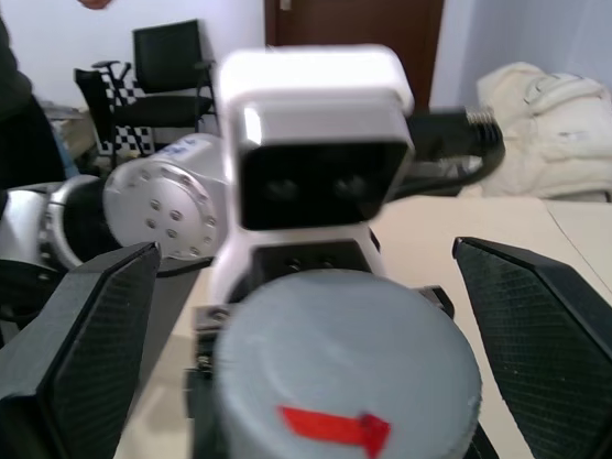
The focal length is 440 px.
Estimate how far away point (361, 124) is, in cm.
9.6
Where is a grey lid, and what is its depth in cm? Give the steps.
Pixel: (347, 343)
Edges: (216, 377), (479, 377)
Size in the image = 479 - 216 = 263 px
Real size ≈ 4.6 cm
Distance = focal length * real size / size in the image = 440 * 4.6 / 263 = 7.7 cm
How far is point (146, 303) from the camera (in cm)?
9.2
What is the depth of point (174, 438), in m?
0.296
